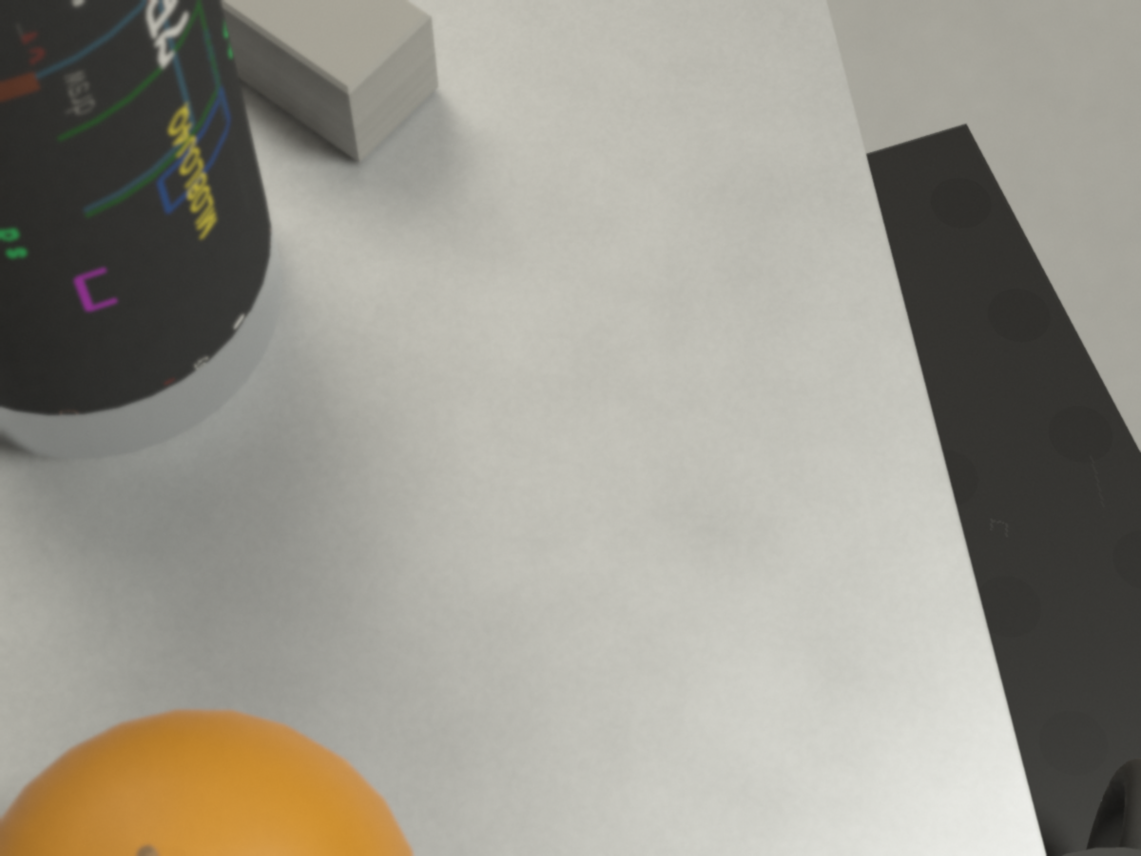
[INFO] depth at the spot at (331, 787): 0.288 meters
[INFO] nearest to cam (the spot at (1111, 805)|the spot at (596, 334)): The spot at (596, 334)
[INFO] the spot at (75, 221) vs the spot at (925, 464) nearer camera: The spot at (75, 221)
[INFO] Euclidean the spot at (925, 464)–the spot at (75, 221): 0.140 meters
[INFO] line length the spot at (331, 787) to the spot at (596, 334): 0.110 meters
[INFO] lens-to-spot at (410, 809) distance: 0.334 meters
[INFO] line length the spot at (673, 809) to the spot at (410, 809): 0.039 meters
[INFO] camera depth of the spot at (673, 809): 0.334 meters
